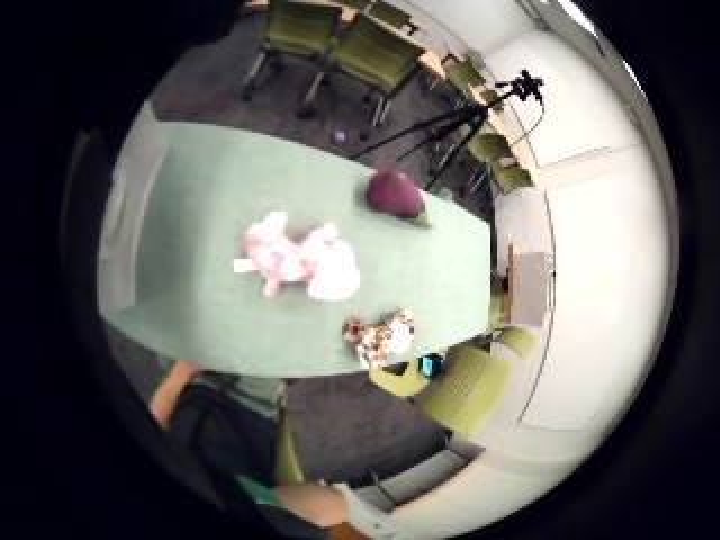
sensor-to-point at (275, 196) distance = 26.1 cm
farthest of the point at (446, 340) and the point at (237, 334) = the point at (446, 340)
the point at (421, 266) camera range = 40.6 cm
